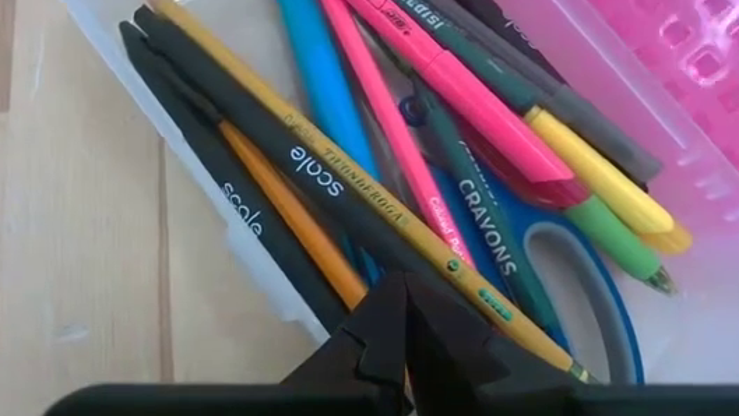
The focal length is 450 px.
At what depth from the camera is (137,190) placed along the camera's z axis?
0.134m

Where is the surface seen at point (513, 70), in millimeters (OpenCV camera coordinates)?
(44, -42, 141)

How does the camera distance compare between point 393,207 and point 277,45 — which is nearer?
point 393,207

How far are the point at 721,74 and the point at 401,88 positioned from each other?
0.138 m

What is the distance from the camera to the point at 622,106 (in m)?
0.183

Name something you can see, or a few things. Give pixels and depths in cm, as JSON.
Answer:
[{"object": "yellow pencil", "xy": [365, 184], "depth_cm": 12.6}]

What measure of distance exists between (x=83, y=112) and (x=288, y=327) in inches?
3.59

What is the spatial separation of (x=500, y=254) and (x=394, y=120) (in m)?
0.050

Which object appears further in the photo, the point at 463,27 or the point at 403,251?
the point at 463,27

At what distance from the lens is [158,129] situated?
0.137 meters

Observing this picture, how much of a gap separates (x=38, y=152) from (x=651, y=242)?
0.613 ft

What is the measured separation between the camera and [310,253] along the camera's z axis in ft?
0.412

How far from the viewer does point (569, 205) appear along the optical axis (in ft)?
0.456

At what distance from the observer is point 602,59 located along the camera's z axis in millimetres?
187

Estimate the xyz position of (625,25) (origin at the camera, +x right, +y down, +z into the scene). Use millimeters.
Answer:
(107, -76, 192)

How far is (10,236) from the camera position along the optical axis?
12.2 cm

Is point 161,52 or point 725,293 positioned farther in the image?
point 725,293

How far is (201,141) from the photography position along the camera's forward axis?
0.130 meters
